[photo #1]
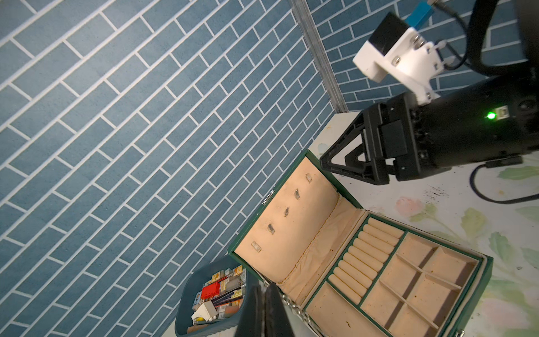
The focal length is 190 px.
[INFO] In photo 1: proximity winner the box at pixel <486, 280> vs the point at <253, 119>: the box at pixel <486, 280>
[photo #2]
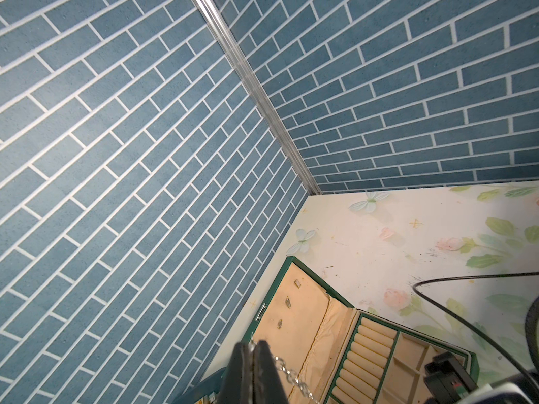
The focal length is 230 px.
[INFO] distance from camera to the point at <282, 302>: 413 millimetres
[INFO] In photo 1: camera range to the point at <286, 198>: 355 millimetres
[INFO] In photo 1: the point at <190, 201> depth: 565 millimetres
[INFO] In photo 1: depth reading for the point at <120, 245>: 483 millimetres
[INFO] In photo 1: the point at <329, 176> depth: 380 millimetres
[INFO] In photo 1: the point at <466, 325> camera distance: 258 millimetres
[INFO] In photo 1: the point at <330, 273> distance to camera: 348 millimetres
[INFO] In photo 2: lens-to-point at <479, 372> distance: 358 millimetres
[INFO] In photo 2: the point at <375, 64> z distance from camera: 542 millimetres
